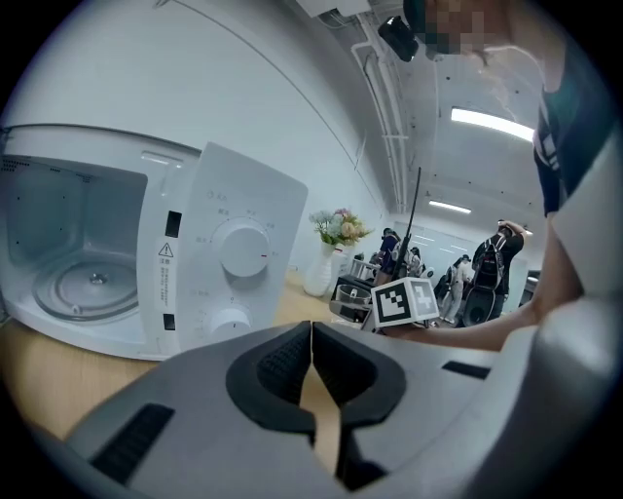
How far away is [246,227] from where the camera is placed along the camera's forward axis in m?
0.100

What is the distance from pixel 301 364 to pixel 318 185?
160.3 centimetres

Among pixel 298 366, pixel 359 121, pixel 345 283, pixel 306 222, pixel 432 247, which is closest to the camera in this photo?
pixel 298 366

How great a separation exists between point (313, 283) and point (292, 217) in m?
0.423

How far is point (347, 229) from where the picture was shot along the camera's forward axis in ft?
1.442

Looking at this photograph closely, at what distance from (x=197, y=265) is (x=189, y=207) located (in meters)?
0.044

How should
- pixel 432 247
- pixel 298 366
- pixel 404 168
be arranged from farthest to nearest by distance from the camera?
pixel 432 247 → pixel 404 168 → pixel 298 366

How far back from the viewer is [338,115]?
1.397 meters

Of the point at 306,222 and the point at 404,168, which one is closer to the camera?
the point at 306,222

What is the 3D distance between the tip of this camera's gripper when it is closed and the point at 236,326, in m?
0.075

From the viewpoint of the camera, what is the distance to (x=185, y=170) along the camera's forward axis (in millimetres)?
92

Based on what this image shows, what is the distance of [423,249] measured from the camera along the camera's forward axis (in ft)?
14.008

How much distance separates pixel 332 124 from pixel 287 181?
1868 mm

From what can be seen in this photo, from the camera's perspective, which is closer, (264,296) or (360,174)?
(264,296)

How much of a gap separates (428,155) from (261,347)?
15.518 ft

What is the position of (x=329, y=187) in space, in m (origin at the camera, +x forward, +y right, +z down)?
(1.655, 0.230, -0.738)

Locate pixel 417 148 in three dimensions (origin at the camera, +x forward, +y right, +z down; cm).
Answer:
(275.2, 266.6, -252.6)

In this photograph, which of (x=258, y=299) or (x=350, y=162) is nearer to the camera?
(x=258, y=299)

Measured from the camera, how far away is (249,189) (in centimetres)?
10.6

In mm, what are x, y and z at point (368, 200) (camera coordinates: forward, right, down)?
(2811, 1194, -1016)

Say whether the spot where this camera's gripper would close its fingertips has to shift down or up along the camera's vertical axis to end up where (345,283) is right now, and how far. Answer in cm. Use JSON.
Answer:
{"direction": "down", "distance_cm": 6.8}

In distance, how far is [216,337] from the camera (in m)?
0.105

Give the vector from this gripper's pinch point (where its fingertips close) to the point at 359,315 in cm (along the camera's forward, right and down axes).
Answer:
(14.2, 8.4, 6.8)

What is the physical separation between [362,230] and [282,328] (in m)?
0.454

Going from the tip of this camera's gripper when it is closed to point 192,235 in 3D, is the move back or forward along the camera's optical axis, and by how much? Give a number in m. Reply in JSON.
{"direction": "back", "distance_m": 0.019}

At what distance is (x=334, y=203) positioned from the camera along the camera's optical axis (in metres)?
1.837

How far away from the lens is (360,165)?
7.095 ft
